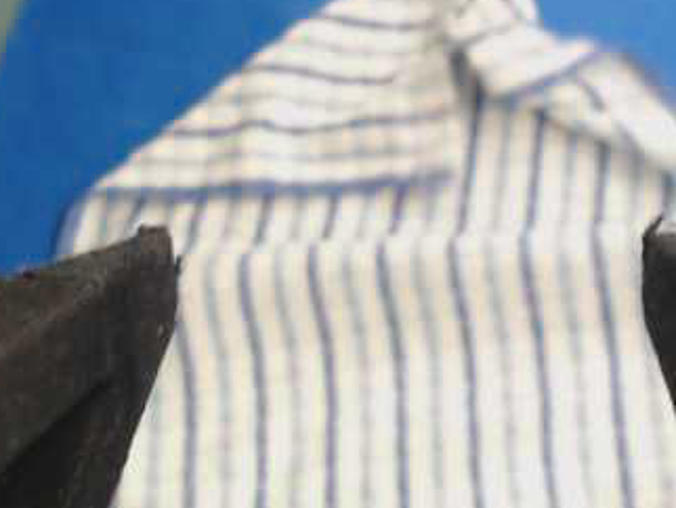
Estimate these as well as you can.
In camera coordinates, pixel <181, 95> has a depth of 608 mm.
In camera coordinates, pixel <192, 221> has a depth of 570 mm.
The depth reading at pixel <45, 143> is 605 mm.
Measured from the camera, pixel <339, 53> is 602 mm away.
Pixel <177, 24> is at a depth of 630 mm.
